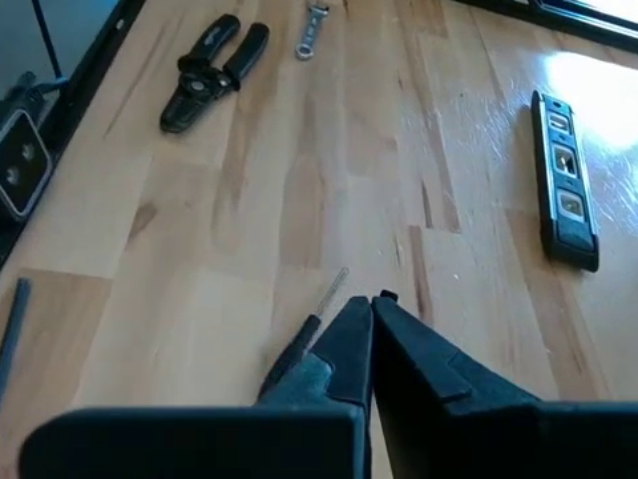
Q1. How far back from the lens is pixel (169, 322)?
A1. approximately 22.8 cm

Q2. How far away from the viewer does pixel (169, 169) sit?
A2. approximately 28.6 cm

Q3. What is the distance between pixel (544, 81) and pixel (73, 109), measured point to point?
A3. approximately 47.7 cm

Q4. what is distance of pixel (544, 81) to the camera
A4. approximately 48.6 cm

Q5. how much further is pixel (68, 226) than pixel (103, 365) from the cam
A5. approximately 3.7 cm

